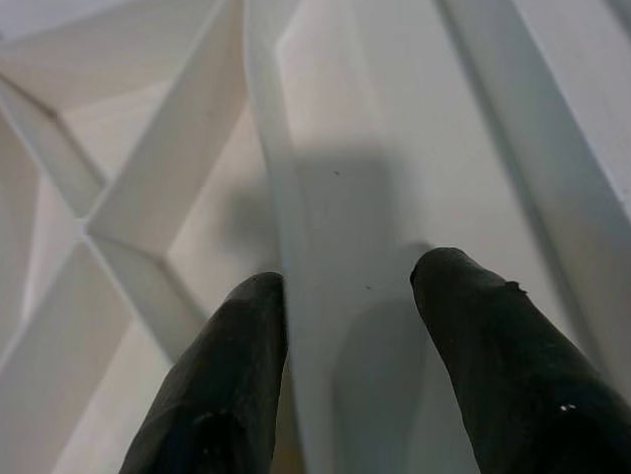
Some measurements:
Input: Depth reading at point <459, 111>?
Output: About 12.9 centimetres.
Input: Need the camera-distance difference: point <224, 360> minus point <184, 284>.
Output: About -6.2 centimetres.
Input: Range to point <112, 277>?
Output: About 10.8 centimetres.
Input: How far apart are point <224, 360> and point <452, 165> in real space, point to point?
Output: About 9.1 centimetres.
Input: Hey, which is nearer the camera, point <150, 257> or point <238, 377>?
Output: Point <238, 377>.
